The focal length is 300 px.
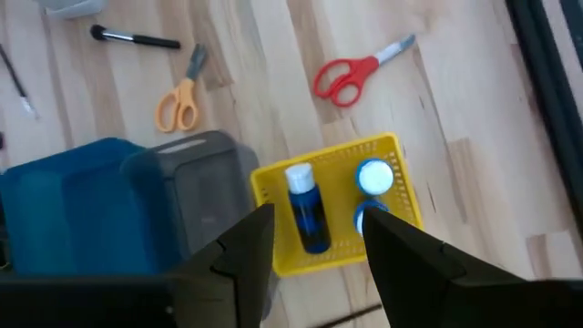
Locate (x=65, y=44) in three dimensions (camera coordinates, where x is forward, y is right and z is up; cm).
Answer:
(43.8, -33.8, 18.2)

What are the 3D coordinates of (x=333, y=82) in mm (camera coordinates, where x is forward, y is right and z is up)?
(350, 50, 98)

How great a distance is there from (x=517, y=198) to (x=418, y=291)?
12.68 inches

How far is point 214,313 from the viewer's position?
49 mm

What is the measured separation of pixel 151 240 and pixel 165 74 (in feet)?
0.720

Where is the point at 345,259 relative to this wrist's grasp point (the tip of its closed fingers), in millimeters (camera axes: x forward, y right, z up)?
(183, 43, -74)

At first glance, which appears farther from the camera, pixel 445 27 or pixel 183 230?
pixel 183 230

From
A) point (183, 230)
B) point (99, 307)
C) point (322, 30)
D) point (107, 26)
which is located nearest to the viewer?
point (99, 307)

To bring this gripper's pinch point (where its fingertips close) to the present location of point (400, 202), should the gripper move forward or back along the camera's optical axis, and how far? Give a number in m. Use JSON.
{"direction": "forward", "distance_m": 0.204}

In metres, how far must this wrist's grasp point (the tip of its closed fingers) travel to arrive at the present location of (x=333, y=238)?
0.248

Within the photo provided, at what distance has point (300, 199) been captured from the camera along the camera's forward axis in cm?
29.9

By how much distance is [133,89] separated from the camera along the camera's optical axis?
0.412 meters

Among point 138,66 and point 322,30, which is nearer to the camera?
point 322,30

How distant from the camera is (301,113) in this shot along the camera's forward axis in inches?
14.24

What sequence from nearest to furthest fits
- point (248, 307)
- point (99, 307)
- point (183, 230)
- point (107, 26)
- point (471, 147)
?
point (99, 307) → point (248, 307) → point (471, 147) → point (183, 230) → point (107, 26)

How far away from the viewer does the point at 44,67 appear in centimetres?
44.5

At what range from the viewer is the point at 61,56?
0.438m

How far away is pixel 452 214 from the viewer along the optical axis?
1.064 ft

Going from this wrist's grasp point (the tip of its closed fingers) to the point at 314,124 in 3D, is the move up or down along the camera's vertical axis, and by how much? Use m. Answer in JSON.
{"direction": "up", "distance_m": 0.068}

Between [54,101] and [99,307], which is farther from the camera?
[54,101]

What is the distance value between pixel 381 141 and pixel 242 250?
0.252 m

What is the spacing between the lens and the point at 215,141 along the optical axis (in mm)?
342

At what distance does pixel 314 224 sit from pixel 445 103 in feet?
0.650

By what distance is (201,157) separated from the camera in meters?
0.386

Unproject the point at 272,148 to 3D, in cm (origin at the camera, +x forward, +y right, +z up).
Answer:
(36.8, -2.3, 2.1)

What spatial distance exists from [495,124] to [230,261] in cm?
35.0
